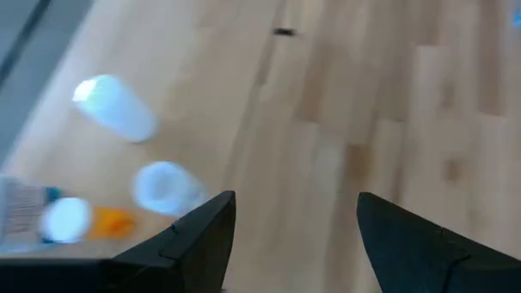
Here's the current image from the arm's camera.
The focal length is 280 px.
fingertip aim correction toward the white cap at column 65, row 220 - left: 139 mm, then down: 38 mm
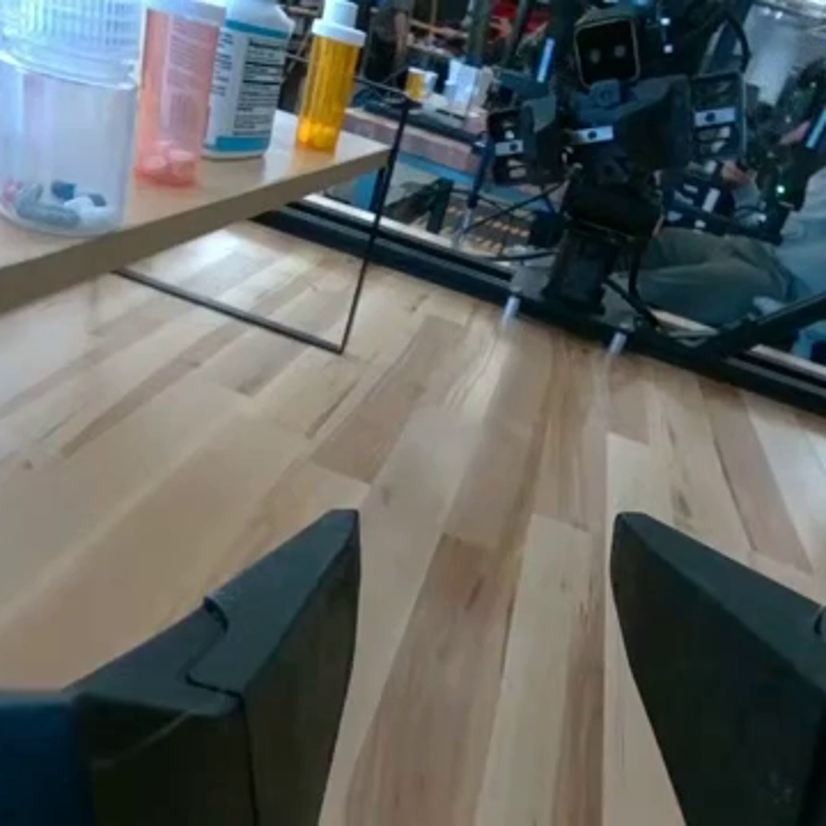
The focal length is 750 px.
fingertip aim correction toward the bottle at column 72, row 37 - left: 96 mm, then up: 81 mm
